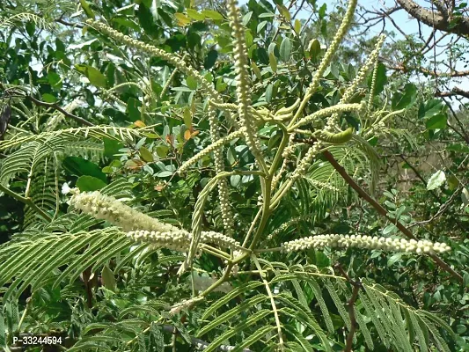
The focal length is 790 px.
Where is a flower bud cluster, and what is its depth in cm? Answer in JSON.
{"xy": [365, 243], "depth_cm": 38.5}
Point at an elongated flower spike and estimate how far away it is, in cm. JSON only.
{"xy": [142, 223], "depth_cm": 38.2}
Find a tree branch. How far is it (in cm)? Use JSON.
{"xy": [384, 212], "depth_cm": 59.3}
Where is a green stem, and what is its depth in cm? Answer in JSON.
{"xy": [279, 150], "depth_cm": 40.3}
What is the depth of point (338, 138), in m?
0.370
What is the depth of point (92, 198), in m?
0.373
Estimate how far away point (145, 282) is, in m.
0.538
